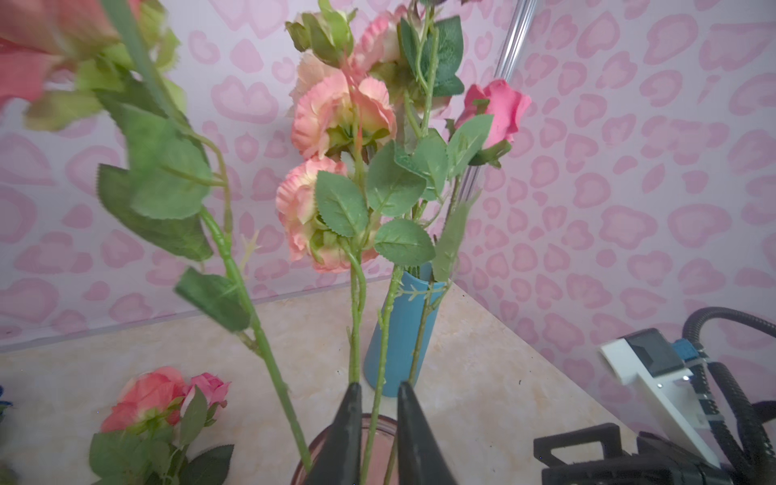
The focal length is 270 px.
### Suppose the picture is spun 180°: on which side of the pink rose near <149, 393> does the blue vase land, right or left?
Left

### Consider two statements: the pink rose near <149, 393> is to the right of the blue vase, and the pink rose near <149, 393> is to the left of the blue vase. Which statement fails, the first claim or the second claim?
The first claim

